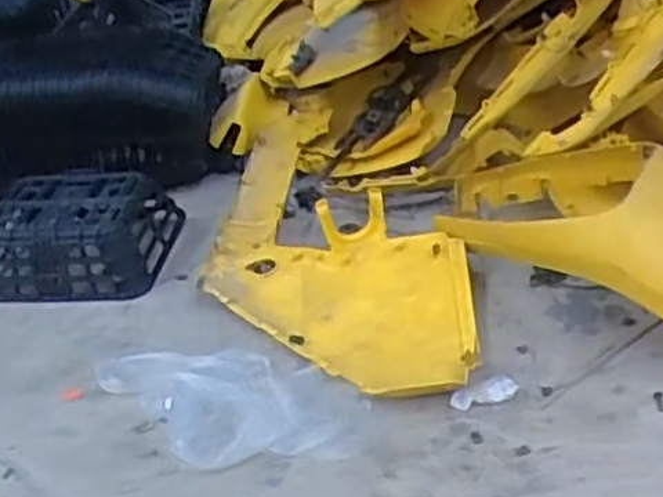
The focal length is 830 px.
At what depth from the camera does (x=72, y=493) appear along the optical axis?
3.434 feet

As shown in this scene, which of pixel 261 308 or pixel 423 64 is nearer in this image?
pixel 261 308

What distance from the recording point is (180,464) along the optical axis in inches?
41.59

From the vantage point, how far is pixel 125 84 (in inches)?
61.04

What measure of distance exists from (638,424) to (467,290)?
31.5cm

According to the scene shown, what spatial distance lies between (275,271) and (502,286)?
1.195ft

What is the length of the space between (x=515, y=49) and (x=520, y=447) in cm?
87.5

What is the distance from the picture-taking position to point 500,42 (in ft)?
5.135

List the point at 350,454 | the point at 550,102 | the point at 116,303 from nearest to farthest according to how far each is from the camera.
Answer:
the point at 350,454 < the point at 116,303 < the point at 550,102

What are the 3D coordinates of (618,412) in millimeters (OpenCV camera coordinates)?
(356, 203, 1011)

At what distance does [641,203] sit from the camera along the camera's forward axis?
1065 millimetres

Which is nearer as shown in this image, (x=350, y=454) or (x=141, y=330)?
(x=350, y=454)

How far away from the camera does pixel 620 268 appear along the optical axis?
1038 mm

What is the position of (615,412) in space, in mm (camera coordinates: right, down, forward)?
(353, 204, 1013)

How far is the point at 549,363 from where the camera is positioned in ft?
3.612

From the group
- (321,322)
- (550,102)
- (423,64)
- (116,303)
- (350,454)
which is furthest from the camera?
(423,64)

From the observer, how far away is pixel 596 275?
106.8 cm

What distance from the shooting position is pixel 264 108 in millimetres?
1697

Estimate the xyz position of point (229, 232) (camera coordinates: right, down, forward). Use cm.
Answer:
(-17.5, -2.7, 144.8)

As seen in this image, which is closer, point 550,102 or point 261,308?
point 261,308

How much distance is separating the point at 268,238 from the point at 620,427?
2.193ft

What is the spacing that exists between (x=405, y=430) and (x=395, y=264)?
1.074 feet

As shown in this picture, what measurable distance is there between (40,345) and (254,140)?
1.926 ft
